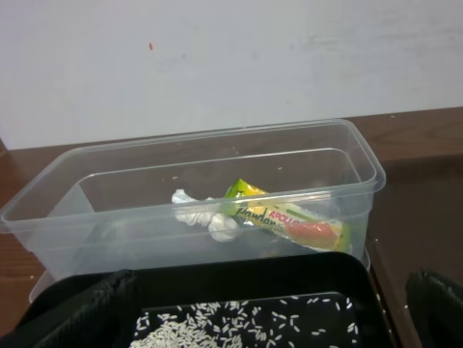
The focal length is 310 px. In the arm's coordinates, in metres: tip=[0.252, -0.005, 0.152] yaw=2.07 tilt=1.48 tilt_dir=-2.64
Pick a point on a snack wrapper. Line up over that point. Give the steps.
Snack wrapper: at (301, 225)
Going straight down, the gripper lands: below the image
Gap right in the image ≈ 0.018 m
Gap up in the image ≈ 0.131 m
Image right, in the arm's axes = (cos(yaw), sin(yaw)) = (cos(2.07), sin(2.07)) = (-0.479, 0.878)
Image up, in the arm's axes = (-sin(yaw), cos(yaw)) = (-0.878, -0.479)
Move = gap right * image right + gap up * image up = 0.018 * (-0.479, 0.878) + 0.131 * (-0.878, -0.479) = (-0.124, -0.047) m
Target = tip + move = (0.252, -0.005) + (-0.124, -0.047) = (0.128, -0.052) m
Distance to move = sqrt((-0.124)^2 + (-0.047)^2) = 0.133 m
Lined up to begin with (within 0.02 m)? 0.133 >= 0.02, so no
